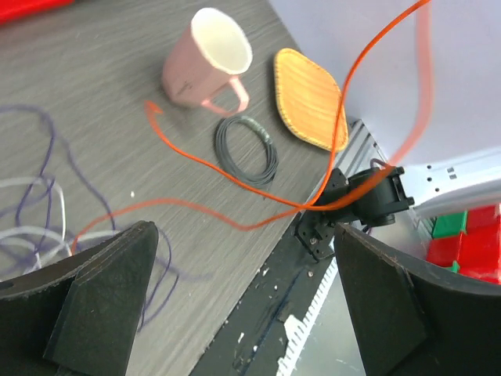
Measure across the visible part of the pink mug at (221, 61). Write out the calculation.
Physical size ≈ 9.2 cm
Endpoints: (172, 50), (248, 68)
Size in pixels = √((248 - 172)² + (68 - 50)²) = 78 px
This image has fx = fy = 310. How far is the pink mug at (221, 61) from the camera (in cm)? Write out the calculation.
Distance from the camera = focal length × physical size / size in pixels = 310 × 9.2 / 78 = 36.6 cm
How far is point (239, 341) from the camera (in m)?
0.386
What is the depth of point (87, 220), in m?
0.316
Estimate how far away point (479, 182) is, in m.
0.417
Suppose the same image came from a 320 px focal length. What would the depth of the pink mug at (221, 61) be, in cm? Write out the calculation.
Distance from the camera = focal length × physical size / size in pixels = 320 × 9.2 / 78 = 37.7 cm
